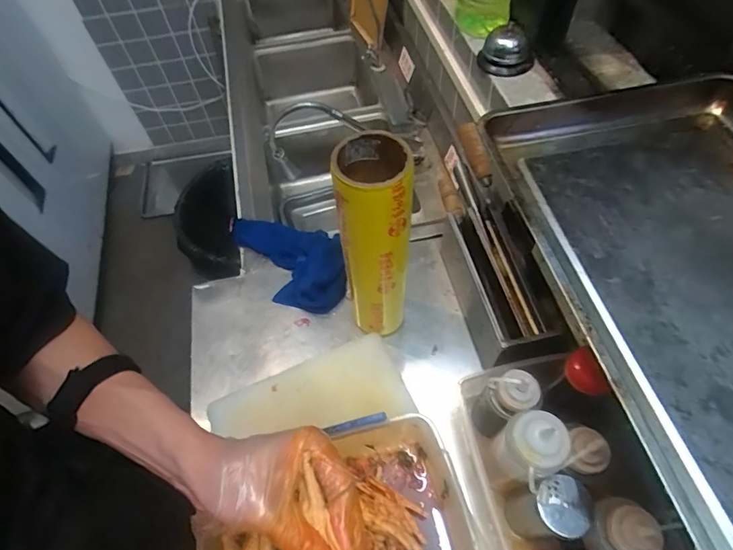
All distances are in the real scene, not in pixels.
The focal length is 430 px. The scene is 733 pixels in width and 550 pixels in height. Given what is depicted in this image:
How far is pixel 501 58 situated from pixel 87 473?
785mm

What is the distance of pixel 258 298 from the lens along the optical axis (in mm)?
787

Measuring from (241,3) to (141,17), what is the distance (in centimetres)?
41.8

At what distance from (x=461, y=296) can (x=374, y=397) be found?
0.238 metres

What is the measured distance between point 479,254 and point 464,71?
1.212 ft

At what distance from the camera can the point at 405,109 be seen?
1.020 metres

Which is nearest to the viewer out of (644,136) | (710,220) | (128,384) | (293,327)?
(128,384)

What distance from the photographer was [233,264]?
1.141 meters

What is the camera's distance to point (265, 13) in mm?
1449

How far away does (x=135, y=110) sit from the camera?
183.0cm

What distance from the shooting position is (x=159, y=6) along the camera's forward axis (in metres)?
1.567

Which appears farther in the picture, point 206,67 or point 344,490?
point 206,67

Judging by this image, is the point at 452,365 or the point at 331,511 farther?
the point at 452,365

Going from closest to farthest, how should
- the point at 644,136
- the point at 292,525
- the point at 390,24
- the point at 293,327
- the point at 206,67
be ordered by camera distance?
the point at 292,525 → the point at 644,136 → the point at 293,327 → the point at 390,24 → the point at 206,67

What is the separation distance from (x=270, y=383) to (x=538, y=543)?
16.92 inches

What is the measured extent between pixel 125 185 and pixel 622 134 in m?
1.990

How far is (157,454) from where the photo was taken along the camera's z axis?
34.8 centimetres

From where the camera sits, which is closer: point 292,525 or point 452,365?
point 292,525

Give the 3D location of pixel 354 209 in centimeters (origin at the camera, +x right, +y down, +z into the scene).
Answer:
(-1.3, -7.4, 49.1)

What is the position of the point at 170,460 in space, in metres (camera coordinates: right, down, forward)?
(-0.155, 0.147, 0.344)

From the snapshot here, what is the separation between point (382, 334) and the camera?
73.4cm

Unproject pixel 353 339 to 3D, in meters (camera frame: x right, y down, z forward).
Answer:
(-0.022, 0.110, 0.736)

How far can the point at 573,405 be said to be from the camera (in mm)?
574
